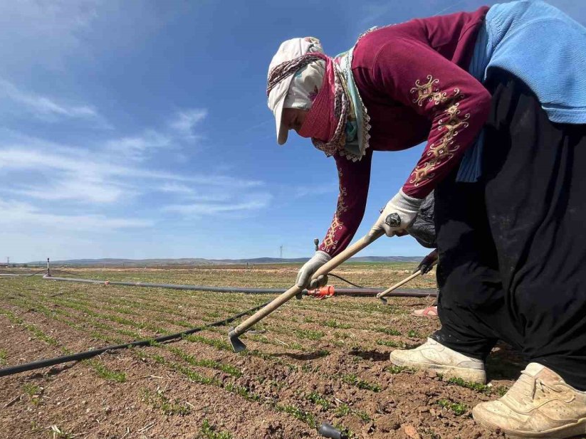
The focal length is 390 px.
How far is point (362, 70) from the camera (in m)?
0.822
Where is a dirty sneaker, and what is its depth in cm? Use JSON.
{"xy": [547, 408], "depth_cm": 70.6}
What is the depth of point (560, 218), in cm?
71.6
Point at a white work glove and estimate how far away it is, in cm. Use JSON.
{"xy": [397, 214], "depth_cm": 88.6}
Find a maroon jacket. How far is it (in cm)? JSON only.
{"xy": [411, 107], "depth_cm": 83.2}
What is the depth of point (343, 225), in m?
1.188
